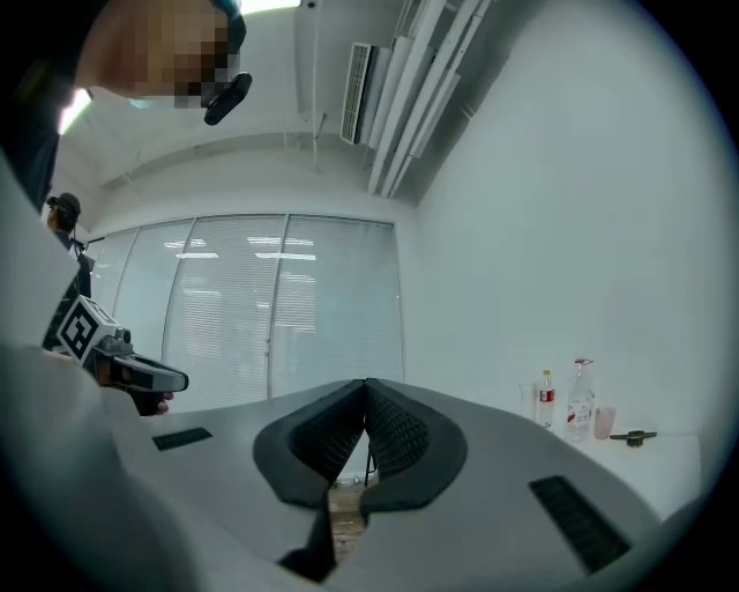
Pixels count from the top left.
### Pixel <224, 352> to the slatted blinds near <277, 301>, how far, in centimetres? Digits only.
64.7

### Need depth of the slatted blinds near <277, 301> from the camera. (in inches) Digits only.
55.3

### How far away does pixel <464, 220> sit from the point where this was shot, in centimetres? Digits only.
117.2

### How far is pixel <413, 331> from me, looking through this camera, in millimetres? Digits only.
1517

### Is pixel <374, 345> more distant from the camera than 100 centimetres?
yep

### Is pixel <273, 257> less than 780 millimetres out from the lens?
nope

